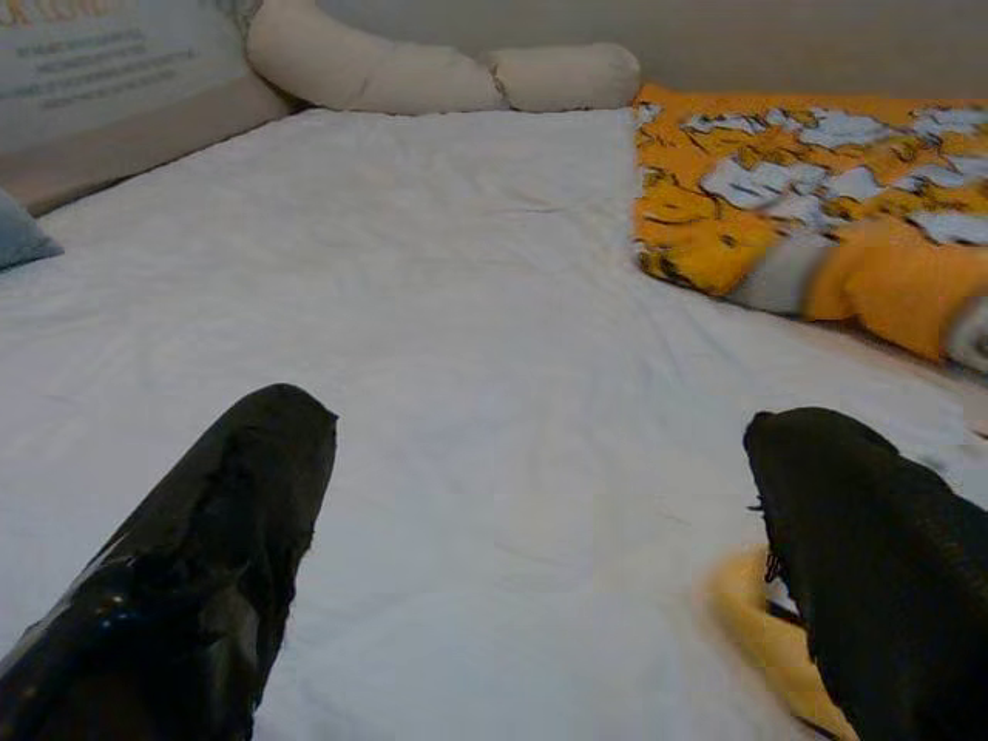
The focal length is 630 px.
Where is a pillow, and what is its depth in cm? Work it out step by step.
Location: (598, 76)
Opposite edges: (499, 82), (639, 73)
Apparent size = √((639 − 499)² + (82 − 73)²) = 140 px
Actual size ≈ 25.6 cm
Distance = focal length × actual size ÷ apparent size = 630 × 25.6 ÷ 140 = 115.2 cm
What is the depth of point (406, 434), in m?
0.389
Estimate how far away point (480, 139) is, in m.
0.986
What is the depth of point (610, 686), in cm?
25.7
